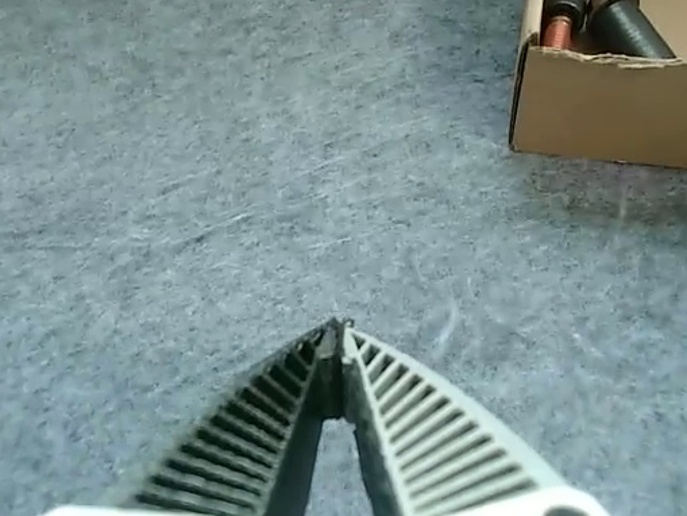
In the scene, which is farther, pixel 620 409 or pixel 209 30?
pixel 209 30

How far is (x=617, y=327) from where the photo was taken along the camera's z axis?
0.585 ft

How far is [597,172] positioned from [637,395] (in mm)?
78

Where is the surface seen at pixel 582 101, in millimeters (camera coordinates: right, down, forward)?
(74, -49, 186)

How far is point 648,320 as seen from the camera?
17.8 centimetres

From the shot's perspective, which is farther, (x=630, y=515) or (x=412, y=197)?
(x=412, y=197)

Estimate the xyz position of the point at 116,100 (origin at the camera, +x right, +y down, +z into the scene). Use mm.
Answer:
(-93, -65, 257)

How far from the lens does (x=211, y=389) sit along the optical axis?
0.617 ft

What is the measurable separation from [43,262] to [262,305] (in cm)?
8.3

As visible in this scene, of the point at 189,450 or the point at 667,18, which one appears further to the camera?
the point at 667,18

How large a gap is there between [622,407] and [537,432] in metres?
0.025

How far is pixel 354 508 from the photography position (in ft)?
0.542

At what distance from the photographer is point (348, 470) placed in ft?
0.558

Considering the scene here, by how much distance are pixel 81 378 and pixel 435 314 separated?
0.112 metres

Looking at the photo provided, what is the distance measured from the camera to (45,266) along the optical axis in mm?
220

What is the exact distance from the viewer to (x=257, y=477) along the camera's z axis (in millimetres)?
89

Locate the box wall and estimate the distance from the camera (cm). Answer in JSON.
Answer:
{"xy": [660, 124], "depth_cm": 18.7}

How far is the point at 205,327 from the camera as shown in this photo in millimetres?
198
